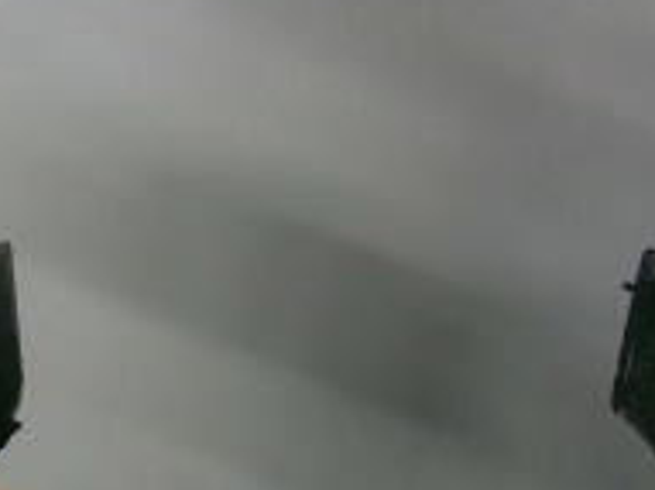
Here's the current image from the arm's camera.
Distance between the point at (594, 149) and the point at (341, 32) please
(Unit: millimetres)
51

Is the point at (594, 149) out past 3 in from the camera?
Yep

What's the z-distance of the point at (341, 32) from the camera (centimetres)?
14.3

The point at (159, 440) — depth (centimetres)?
14.4

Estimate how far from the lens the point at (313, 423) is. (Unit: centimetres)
14.4

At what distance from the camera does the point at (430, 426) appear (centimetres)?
14.3

